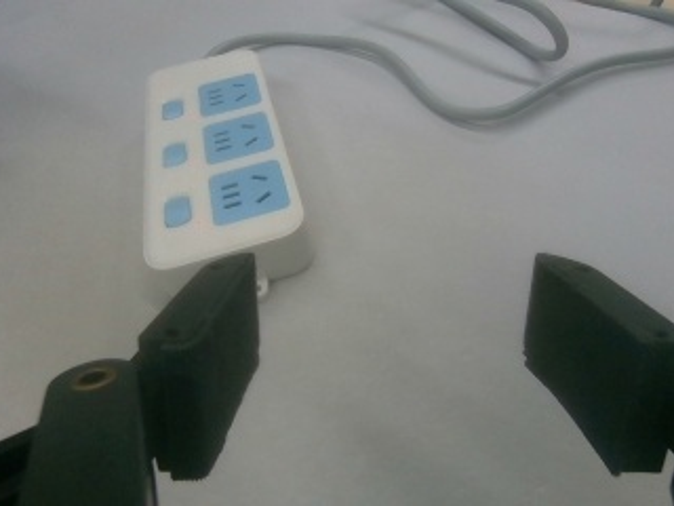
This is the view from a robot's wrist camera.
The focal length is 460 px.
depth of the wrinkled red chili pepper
can't see any wrinkled red chili pepper
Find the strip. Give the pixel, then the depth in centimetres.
(224, 159), 22.8cm
